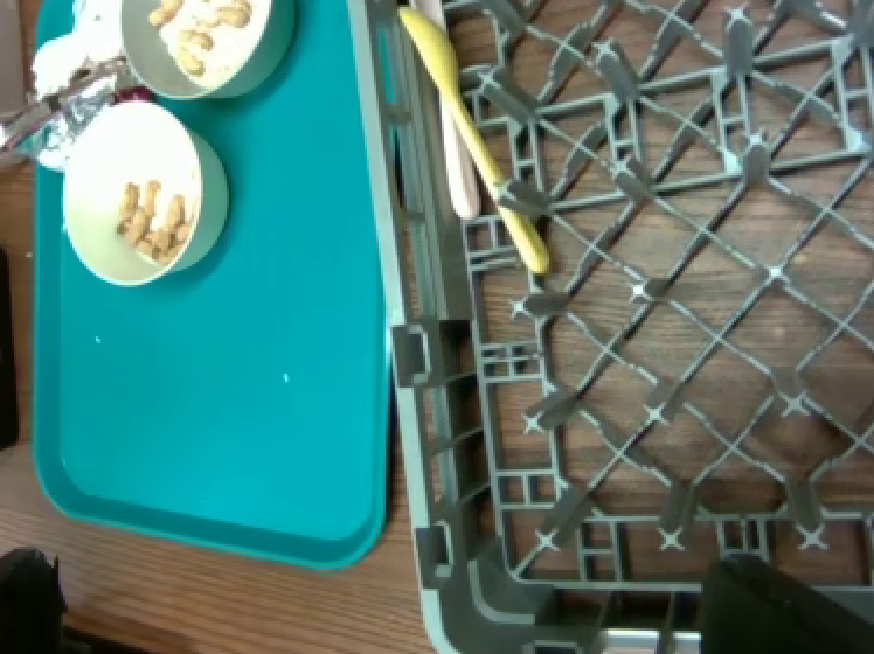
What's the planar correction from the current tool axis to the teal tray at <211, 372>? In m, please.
Left by 0.119m / down by 0.184m.
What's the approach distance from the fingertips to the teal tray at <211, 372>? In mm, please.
Approximately 389mm.
